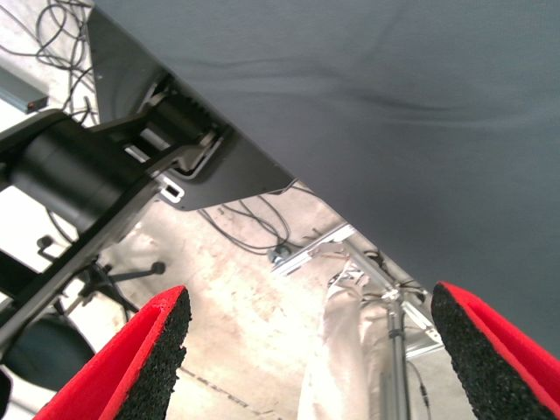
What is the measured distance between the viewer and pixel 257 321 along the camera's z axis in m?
1.807

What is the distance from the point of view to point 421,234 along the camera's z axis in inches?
8.51

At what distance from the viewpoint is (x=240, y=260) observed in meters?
1.583

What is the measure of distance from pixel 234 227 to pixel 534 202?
1339mm

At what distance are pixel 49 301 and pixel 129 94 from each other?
63.6 cm

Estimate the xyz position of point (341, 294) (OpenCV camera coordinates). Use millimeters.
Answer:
(238, 315, 1350)

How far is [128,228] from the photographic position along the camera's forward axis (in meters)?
0.500

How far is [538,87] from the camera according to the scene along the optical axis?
15.8cm

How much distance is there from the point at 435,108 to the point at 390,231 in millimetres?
81

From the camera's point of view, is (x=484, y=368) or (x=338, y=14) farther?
(x=338, y=14)

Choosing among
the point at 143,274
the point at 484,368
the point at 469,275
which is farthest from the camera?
the point at 143,274

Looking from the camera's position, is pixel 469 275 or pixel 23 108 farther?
pixel 23 108

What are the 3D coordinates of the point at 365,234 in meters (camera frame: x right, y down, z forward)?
(0.055, 0.012, 0.224)

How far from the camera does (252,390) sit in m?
2.241

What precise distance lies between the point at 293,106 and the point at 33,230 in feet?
6.503

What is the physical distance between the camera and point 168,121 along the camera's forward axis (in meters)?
0.776

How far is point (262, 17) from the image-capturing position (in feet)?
0.547

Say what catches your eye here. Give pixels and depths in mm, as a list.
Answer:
- stand (79, 175): 431 mm
